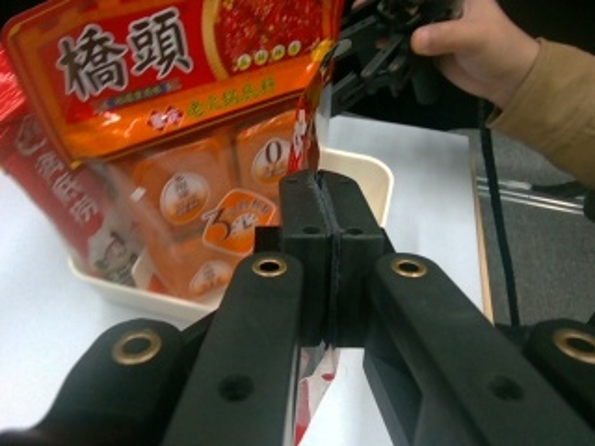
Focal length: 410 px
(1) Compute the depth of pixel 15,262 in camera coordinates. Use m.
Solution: 0.358 meters
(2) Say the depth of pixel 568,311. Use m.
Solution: 1.095 meters
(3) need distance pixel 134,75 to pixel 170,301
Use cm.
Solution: 15.4 centimeters
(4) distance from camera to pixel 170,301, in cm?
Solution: 28.6 centimeters
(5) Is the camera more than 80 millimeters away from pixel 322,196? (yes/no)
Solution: yes
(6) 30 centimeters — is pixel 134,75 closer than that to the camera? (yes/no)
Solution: yes
